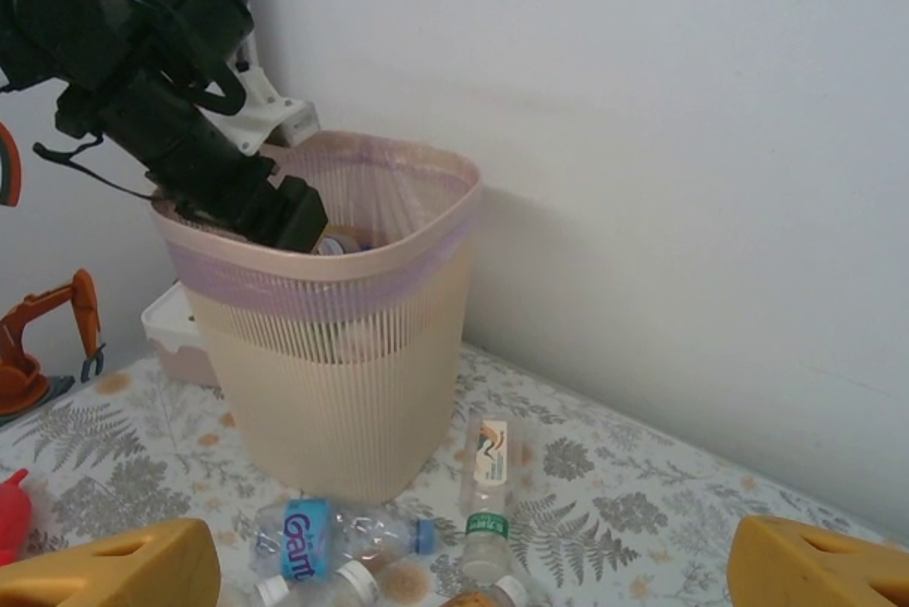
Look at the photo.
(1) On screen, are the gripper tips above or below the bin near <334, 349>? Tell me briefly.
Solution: The gripper tips appear below the bin near <334, 349> in the image.
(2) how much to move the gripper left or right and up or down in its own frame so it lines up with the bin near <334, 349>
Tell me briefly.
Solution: Move 10.5 cm to the left and 14.0 cm down.
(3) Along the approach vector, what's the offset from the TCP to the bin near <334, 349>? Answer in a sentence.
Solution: Along the gripper's pointing direction, the bin near <334, 349> lies ahead of the fingertips by 33.3 cm.
